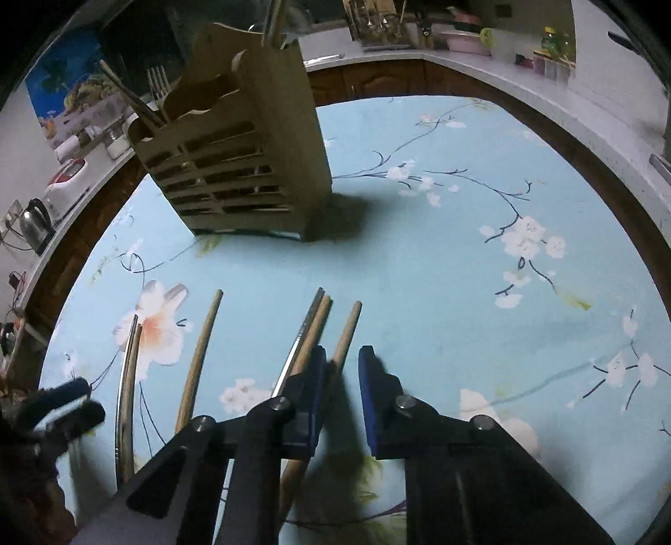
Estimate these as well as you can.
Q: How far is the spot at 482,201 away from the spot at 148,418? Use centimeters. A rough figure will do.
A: The distance is about 30 centimeters.
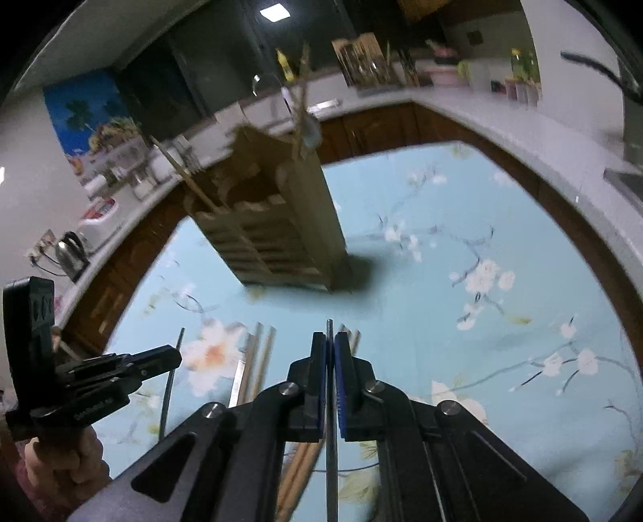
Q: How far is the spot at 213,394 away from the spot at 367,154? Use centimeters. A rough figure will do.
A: The distance is about 123 centimeters.
